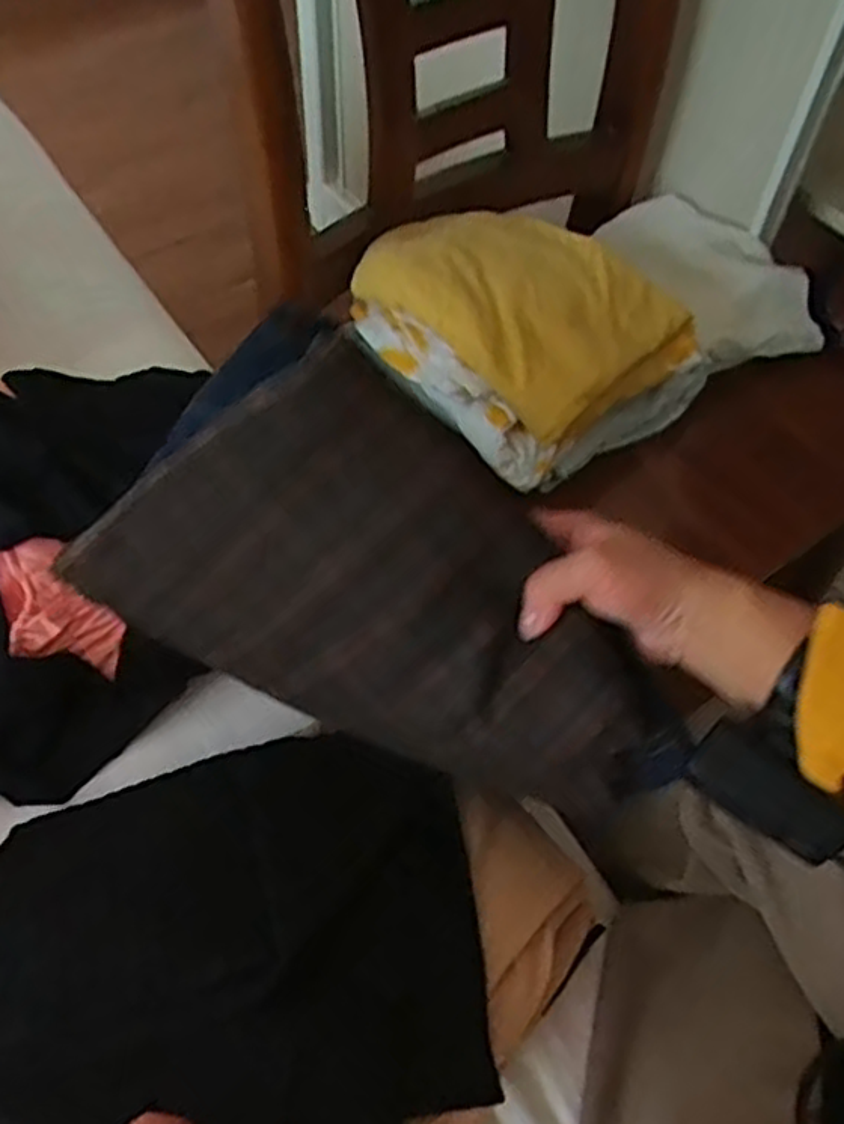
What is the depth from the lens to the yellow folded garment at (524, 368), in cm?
76.1
